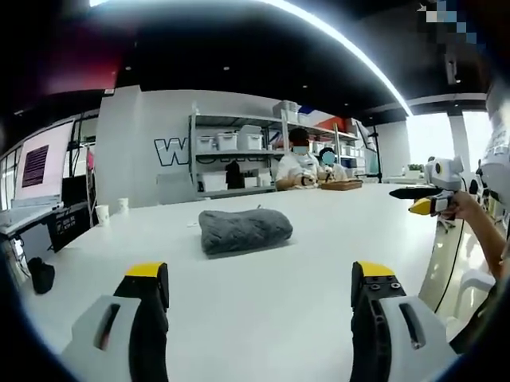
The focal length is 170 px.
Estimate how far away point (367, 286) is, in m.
0.061
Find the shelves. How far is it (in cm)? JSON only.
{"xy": [231, 152], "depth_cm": 231.7}
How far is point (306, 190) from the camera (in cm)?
135.8
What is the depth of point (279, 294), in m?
0.194
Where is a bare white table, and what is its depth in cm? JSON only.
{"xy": [255, 318], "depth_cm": 15.2}
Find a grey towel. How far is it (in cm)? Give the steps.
Position in the image: (243, 230)
Edge pixels: (201, 233), (290, 223)
Apparent span = √((290 - 201)² + (233 - 223)²) = 90 px
True span ≈ 19.4 cm
Distance = focal length × true span / apparent span = 170 × 19.4 / 90 = 36.6 cm
